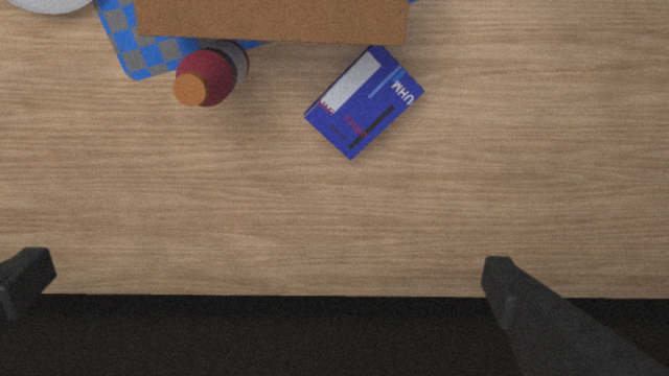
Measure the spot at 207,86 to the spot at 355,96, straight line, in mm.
187
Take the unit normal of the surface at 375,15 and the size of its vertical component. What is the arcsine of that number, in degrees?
90
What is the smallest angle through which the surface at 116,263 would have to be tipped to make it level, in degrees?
0
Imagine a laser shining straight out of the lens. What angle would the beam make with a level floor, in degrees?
65
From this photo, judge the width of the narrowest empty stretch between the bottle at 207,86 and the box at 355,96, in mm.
84
